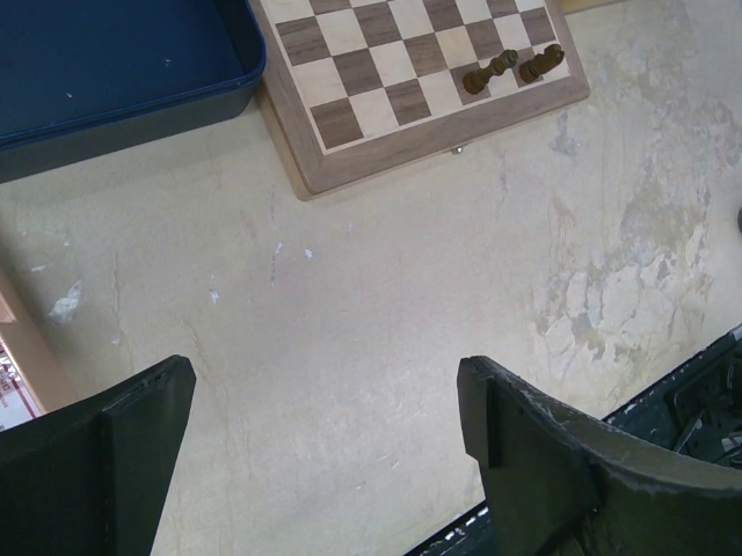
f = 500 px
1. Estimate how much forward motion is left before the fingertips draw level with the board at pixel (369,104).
Around 24.9 cm.
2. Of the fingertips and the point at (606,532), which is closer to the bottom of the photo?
The point at (606,532).
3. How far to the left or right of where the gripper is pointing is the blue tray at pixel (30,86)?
Left 18.5 cm.
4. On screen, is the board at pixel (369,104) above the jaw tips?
Yes.
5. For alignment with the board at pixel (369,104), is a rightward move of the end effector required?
Yes.
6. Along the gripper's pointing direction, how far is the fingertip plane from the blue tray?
Around 20.1 cm.
